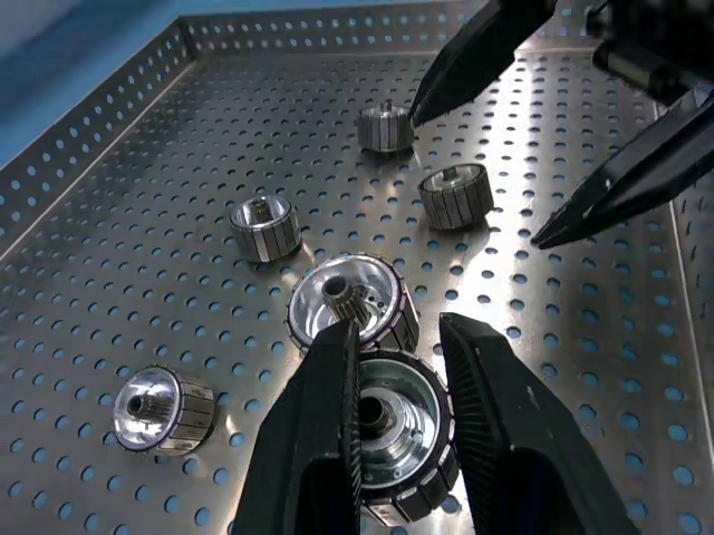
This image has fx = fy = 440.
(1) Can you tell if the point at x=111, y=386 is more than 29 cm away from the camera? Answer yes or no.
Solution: no
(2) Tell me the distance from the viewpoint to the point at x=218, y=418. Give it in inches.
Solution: 7.9 in
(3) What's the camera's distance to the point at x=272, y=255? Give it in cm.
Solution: 25.3 cm
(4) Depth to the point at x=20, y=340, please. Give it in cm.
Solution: 24.9 cm
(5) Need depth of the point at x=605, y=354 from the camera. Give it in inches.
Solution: 7.5 in
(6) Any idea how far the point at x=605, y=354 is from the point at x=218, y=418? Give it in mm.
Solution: 176 mm
